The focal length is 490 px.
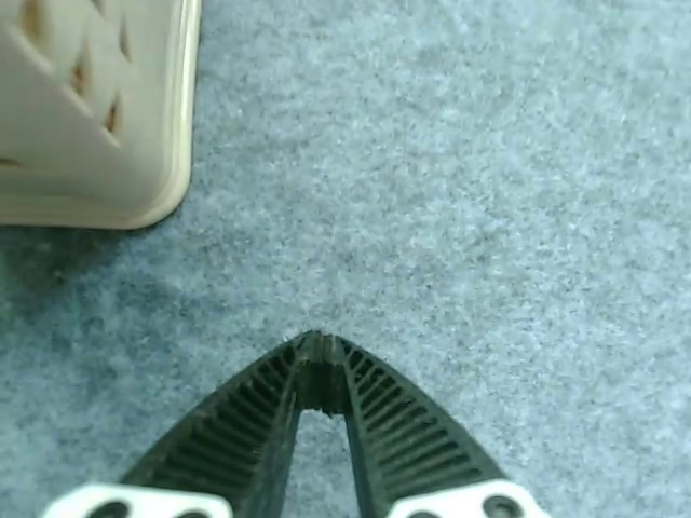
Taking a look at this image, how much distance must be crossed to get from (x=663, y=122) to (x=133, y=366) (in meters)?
0.19

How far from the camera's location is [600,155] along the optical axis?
0.544ft

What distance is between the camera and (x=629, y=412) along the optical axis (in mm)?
152

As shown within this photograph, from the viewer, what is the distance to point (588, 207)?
6.39 inches

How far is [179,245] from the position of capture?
0.487 ft

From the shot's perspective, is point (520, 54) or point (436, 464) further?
point (520, 54)

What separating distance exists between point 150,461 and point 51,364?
0.08m

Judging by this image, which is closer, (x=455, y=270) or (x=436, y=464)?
(x=436, y=464)

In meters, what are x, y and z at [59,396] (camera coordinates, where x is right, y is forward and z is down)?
(-0.085, 0.138, 0.039)

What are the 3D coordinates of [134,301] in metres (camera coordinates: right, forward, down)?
(-0.067, 0.145, 0.013)

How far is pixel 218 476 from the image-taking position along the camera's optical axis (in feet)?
0.27

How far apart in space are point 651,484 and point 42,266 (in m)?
0.19

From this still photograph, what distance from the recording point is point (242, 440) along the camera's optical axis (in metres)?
0.09

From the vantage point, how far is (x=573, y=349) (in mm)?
154

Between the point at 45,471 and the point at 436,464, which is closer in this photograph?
the point at 436,464

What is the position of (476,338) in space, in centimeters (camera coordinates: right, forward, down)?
(3.6, 15.1, 2.4)

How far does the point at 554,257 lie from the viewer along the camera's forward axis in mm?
158

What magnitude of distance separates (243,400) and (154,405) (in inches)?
2.09

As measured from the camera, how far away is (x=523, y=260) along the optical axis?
0.514 feet

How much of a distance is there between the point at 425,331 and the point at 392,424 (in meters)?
0.06

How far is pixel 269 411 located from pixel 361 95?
0.11 meters
